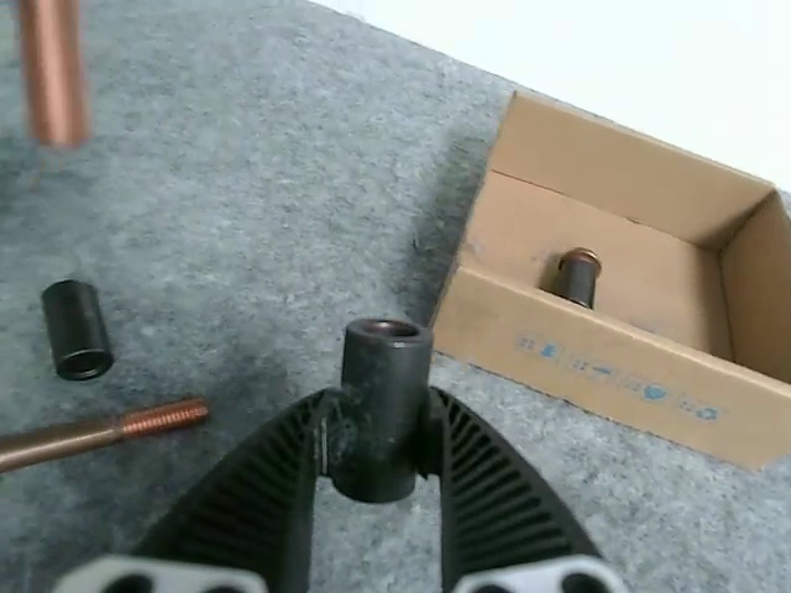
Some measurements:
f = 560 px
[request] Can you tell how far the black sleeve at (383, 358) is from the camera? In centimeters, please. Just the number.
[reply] 11.1
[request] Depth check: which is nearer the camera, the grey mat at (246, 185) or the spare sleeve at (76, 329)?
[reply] spare sleeve
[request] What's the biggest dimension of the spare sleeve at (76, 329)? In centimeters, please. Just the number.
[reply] 3.8
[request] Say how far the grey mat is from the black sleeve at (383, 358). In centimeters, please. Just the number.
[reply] 19.5
